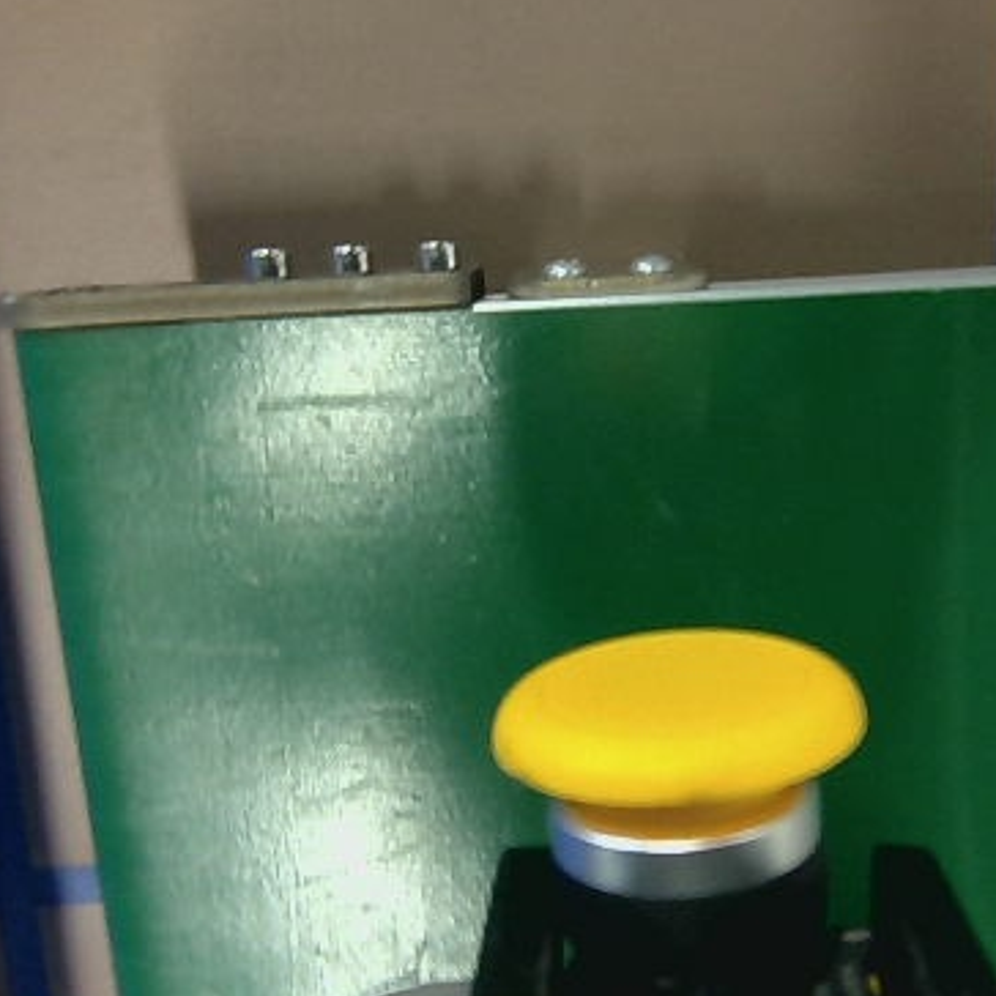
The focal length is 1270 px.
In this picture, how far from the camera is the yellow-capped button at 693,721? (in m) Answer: 0.142 metres
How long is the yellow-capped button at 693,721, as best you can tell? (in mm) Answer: 43 millimetres
